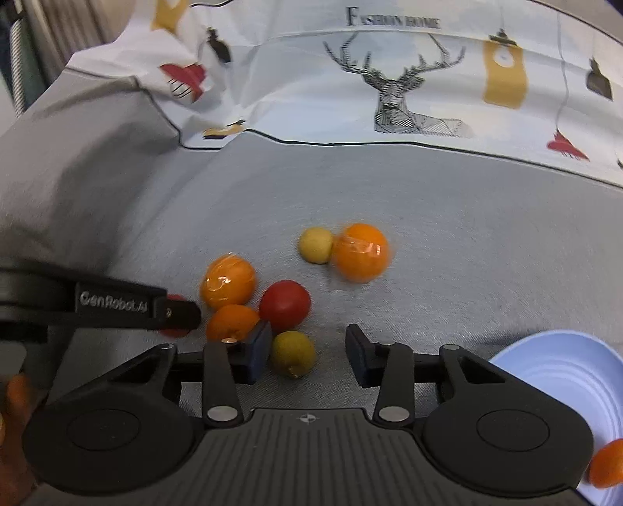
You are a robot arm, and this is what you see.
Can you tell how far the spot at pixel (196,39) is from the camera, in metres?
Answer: Around 0.269 m.
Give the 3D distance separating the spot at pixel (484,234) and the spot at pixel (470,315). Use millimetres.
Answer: Around 75 mm.
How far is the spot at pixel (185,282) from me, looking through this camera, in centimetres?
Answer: Around 21.8 cm.
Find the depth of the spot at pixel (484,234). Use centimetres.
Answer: Around 20.7 cm.
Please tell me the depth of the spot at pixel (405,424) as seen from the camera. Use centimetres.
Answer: Around 5.4 cm.
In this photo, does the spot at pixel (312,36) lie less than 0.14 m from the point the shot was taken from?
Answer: No.
